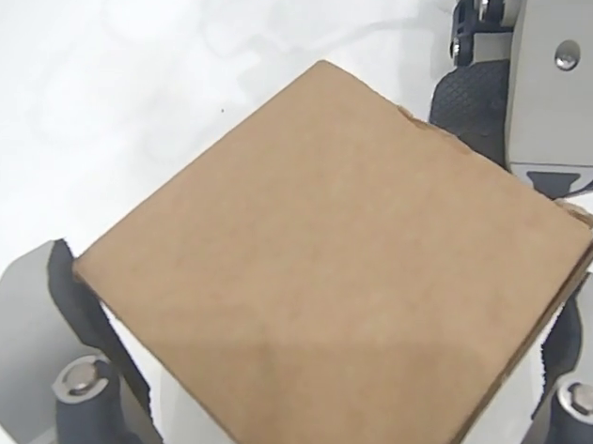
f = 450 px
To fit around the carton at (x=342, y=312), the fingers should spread 8.3 cm.
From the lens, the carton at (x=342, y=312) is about 8.9 cm away.
